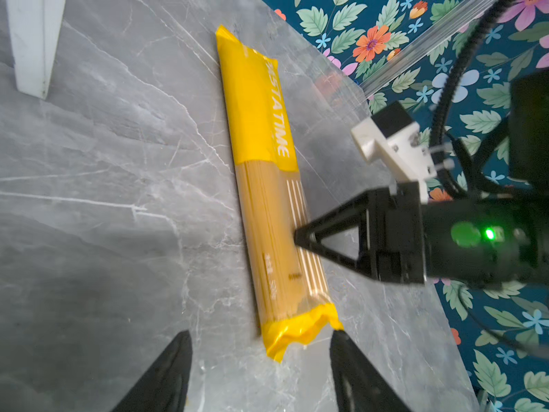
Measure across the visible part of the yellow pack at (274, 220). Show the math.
Physical span: about 30.6 cm
Opposite edges: (228, 30), (305, 343)
Span in the image = sqrt((305 - 228)^2 + (343 - 30)^2) = 322 px
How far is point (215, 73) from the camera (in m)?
0.26
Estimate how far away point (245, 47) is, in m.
0.26
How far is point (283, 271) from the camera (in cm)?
19.2
